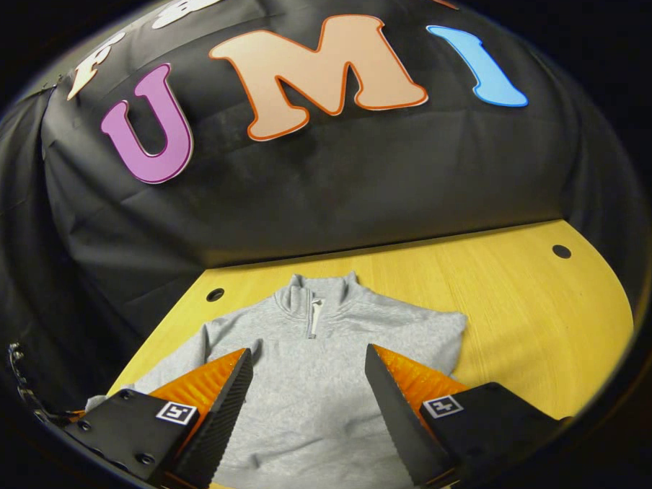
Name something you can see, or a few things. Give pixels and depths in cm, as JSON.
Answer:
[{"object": "grey garment", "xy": [312, 380], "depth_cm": 23.9}]

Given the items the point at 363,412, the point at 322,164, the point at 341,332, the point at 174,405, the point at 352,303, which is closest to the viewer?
the point at 174,405

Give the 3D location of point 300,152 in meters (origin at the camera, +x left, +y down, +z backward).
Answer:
(0.048, -0.210, -0.428)

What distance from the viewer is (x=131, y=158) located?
38.7 cm

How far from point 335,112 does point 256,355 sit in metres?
0.515

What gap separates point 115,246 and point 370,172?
77.1 cm

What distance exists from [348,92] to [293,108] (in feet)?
0.373

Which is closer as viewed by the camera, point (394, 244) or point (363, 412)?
point (363, 412)

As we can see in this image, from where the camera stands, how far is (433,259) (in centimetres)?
45.6

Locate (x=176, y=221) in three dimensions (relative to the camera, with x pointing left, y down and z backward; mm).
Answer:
(394, -77, -517)

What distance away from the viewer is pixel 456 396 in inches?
2.58

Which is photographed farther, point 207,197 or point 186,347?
point 207,197

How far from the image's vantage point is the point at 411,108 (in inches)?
14.11

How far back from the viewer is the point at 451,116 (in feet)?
1.148

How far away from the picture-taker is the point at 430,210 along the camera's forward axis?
1.527ft

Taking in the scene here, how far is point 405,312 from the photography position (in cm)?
31.7

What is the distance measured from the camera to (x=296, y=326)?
0.366 m

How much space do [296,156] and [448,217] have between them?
36.0 centimetres
